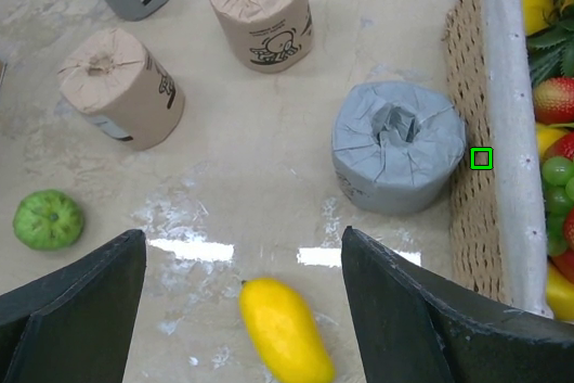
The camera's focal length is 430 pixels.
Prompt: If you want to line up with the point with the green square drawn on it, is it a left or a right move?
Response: The point with the green square drawn on it? right.

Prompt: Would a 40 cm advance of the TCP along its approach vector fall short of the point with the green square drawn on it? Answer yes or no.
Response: No.

